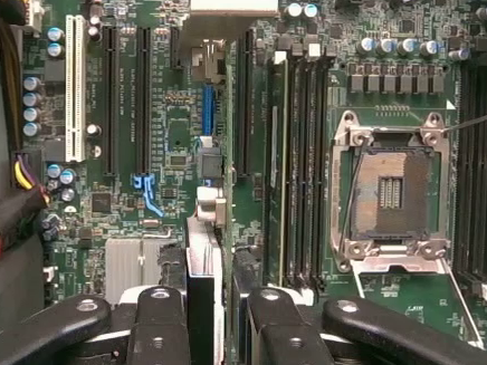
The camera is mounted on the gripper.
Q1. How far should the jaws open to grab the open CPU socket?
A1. 7.7 centimeters

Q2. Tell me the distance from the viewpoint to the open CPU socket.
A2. 27.8 centimeters

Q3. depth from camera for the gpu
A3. 12.7 centimeters

